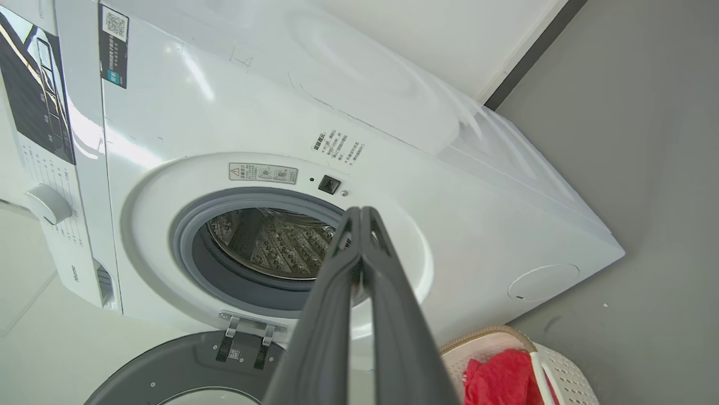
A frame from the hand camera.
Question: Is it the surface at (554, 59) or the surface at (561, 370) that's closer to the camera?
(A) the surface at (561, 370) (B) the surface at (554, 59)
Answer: (A)

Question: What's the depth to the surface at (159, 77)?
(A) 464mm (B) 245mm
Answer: (B)

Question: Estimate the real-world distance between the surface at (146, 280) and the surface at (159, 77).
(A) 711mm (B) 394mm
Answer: (B)

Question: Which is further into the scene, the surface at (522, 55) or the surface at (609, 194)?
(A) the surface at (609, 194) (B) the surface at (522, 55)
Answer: (B)

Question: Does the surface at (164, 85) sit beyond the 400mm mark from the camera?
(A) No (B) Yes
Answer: (A)

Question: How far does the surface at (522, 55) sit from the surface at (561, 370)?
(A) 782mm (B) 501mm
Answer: (A)

